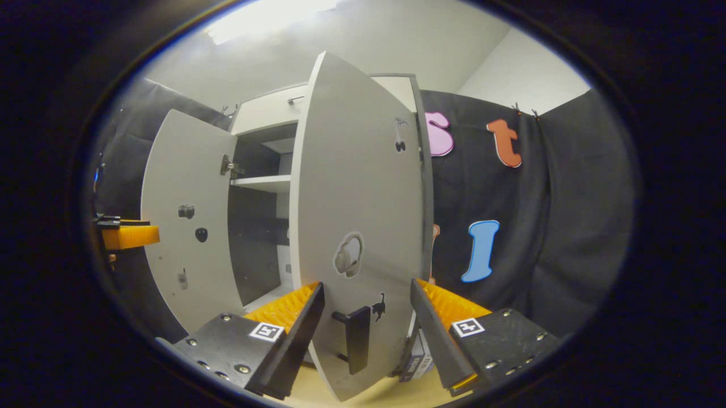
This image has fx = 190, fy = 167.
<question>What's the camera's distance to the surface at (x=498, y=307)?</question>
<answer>Around 572 millimeters.</answer>
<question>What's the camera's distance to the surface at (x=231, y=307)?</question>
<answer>Around 345 millimeters.</answer>
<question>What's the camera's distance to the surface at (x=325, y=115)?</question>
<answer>Around 149 millimeters.</answer>
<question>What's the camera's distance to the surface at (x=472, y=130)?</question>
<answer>Around 601 millimeters.</answer>
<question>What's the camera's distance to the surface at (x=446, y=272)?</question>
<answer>Around 605 millimeters.</answer>
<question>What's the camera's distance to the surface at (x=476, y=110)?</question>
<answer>Around 610 millimeters.</answer>
